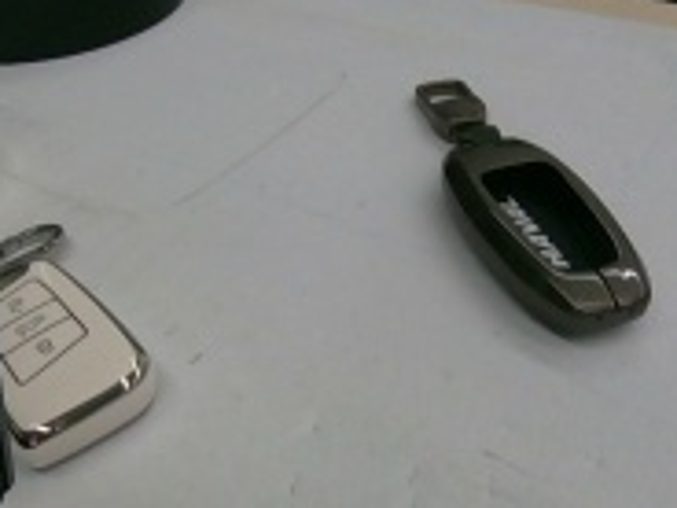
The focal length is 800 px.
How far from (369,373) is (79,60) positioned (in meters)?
0.250

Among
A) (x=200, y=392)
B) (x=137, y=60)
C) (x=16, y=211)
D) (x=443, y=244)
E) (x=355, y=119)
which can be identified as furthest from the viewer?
(x=137, y=60)

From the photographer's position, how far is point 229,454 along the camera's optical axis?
0.644 ft

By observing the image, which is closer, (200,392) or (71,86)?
(200,392)

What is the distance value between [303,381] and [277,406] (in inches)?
0.44

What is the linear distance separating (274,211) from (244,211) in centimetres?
1.0

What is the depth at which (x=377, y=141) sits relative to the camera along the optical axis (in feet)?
1.026

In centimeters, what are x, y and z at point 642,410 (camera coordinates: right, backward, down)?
(7.6, -20.3, 4.0)

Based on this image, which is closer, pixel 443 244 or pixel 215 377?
pixel 215 377

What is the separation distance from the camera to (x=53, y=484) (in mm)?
191

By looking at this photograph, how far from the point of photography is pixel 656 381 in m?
0.211

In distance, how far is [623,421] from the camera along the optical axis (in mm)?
200

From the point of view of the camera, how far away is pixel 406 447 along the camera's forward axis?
197mm

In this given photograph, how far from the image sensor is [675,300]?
236 mm

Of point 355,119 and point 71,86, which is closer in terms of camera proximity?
point 355,119

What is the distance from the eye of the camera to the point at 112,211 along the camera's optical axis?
283 millimetres

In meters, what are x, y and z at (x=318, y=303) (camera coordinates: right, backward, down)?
(-0.006, -0.239, 0.015)

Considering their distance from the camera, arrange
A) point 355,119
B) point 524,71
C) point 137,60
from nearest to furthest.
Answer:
1. point 355,119
2. point 524,71
3. point 137,60

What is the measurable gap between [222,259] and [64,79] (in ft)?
0.548

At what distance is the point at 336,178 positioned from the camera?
29.4cm

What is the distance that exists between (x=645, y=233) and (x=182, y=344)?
15.0 cm

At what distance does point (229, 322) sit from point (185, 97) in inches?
5.86

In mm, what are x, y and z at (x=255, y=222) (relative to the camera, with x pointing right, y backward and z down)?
(-29, -274, -10)
